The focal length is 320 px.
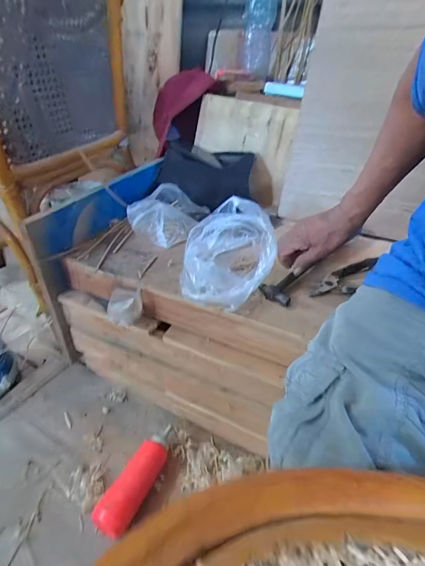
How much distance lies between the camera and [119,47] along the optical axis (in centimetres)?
88.3

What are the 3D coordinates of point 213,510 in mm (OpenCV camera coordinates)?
(1, 123, 173)

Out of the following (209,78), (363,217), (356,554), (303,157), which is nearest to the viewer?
(356,554)

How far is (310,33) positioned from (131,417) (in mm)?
1000

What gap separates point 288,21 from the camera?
2.572 feet

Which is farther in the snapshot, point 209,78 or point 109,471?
point 209,78

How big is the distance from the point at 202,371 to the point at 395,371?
0.308 m

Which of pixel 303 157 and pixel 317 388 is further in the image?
pixel 303 157

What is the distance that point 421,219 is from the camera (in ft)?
1.122

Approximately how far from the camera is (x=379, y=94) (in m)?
0.604

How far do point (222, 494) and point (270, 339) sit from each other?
0.287 m

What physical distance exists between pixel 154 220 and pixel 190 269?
0.587 feet

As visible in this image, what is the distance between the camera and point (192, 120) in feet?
2.788

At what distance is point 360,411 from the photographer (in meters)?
0.262

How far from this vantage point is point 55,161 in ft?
2.160

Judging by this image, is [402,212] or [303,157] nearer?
[402,212]

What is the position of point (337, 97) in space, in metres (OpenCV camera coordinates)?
(0.251, -0.374, 0.632)

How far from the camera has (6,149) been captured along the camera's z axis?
1.003m

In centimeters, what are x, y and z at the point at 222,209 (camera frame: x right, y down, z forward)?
(1.6, -12.7, 54.1)

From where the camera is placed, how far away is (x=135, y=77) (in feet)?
3.161

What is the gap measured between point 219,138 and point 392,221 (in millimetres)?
445

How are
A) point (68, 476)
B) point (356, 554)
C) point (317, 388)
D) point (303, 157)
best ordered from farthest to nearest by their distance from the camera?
point (303, 157) → point (68, 476) → point (317, 388) → point (356, 554)

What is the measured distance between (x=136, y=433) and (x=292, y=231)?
1.573ft
